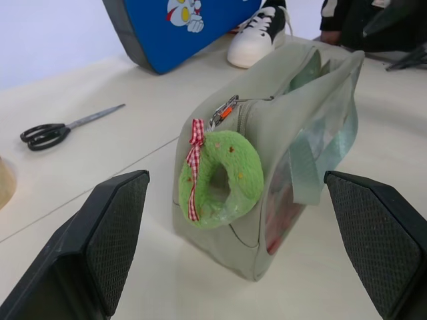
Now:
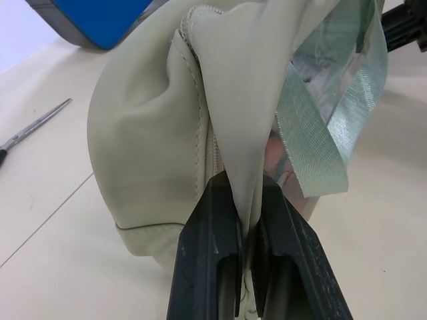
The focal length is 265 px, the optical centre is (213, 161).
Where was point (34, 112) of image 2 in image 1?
[94, 106]
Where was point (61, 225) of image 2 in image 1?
hidden
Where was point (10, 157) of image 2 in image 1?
[72, 135]
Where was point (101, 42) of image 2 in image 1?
[157, 67]
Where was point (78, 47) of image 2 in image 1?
[137, 65]
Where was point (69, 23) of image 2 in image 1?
[139, 49]
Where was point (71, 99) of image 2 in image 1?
[124, 104]
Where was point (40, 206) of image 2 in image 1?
[92, 174]
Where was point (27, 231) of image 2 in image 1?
[81, 189]
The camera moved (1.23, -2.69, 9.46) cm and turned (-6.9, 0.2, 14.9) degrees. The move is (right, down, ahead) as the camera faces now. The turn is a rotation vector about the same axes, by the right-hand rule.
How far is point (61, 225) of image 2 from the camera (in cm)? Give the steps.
Match in image 1: hidden, so can't triangulate
Depth ≈ 23.1 cm
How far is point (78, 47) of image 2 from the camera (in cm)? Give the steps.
Match in image 1: (137, 65)
Lens distortion: small
With the camera's turn undone = (137, 65) rotated by (6.9, -0.2, -14.9) degrees = (105, 52)
Parallax in x = 105 - 78 = 27 px
Pixels from centre = 105 - 213 = -108 px
Depth = (focal length · move right - pixels from centre · move ahead) / parallax = (265 · 1.23 - (-108) · 9.46) / 27 = (325.95 - (-1021.68)) / 27 = 1347.63 / 27 = 49.9 cm
